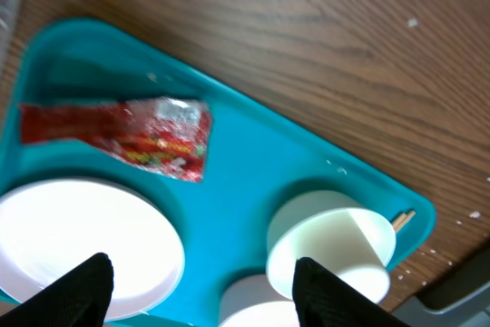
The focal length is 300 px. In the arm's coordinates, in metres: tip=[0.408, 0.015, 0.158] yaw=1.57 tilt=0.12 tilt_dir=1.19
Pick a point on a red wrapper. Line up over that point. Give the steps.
Red wrapper: pixel (151, 132)
Going straight down, the gripper lands at: (183, 114)
Offset right in the picture ≈ -0.025 m
Offset up in the picture ≈ -0.012 m
Picture right, in the arm's axes = (cos(yaw), sin(yaw)) = (cos(1.57), sin(1.57)) = (0.001, 1.000)
Picture up, in the arm's axes = (-sin(yaw), cos(yaw)) = (-1.000, 0.001)
Move = offset right × picture right + offset up × picture up = -0.025 × (0.001, 1.000) + (-0.012) × (-1.000, 0.001) = (0.012, -0.025) m
Target = tip + move = (0.408, 0.015) + (0.012, -0.025) = (0.420, -0.010) m
Distance to move = √(0.012² + (-0.025)²) = 0.028 m
Lined up before moving (within 0.02 m)? 0.028 ≥ 0.02, so no
